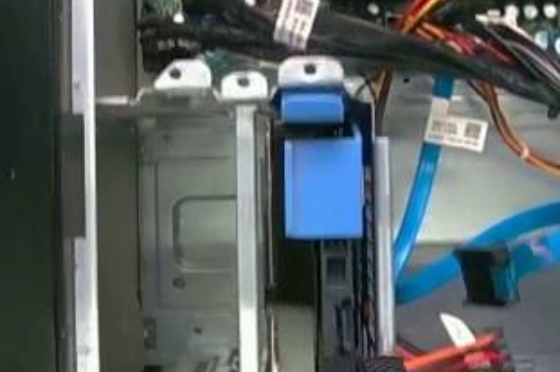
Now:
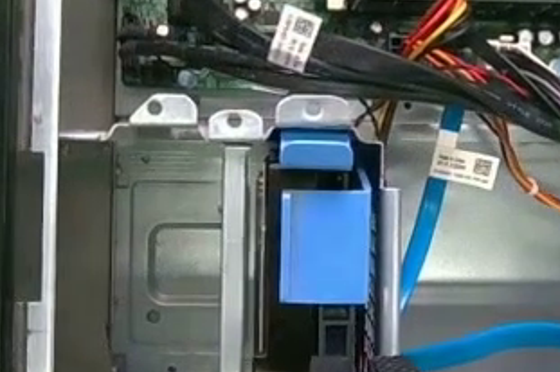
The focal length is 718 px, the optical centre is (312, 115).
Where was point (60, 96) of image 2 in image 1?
[94, 68]
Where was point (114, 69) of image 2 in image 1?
[135, 56]
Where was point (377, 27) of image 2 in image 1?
[374, 9]
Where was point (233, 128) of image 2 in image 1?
[242, 89]
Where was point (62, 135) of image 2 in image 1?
[97, 100]
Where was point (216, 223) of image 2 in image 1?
[231, 194]
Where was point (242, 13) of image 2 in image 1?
[250, 0]
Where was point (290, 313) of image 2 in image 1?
[295, 248]
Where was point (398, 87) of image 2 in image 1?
[392, 58]
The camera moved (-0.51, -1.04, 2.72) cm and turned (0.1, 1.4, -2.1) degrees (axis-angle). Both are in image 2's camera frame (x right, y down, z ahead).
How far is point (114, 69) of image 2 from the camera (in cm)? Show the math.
In image 1: (135, 56)
Lens distortion: small
Corrected for the turn = (135, 56) rotated by (-0.1, -1.4, 2.1) degrees = (119, 50)
Shift in y = 50 - 69 = -19 px
Pixels from centre = 50 - 115 = -65 px
Depth = (focal length * move down - pixels from centre * move ahead) / shift = (718 * (-1.04) - (-65) * 2.72) / (-19) = (-746.72 - (-176.8)) / (-19) = -569.92 / (-19) = 30.0 cm
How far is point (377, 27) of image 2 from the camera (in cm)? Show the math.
In image 1: (374, 9)
Lens distortion: small
Corrected for the turn = (374, 9) rotated by (-0.1, -1.4, 2.1) degrees = (360, 12)
Shift in x = 360 - 377 = -17 px
Pixels from centre = 360 - 312 = 48 px
Depth = (focal length * move right - pixels from centre * move ahead) / shift = (718 * (-0.51) - 48 * 2.72) / (-17) = (-366.18 - 130.56) / (-17) = -496.74 / (-17) = 29.2 cm
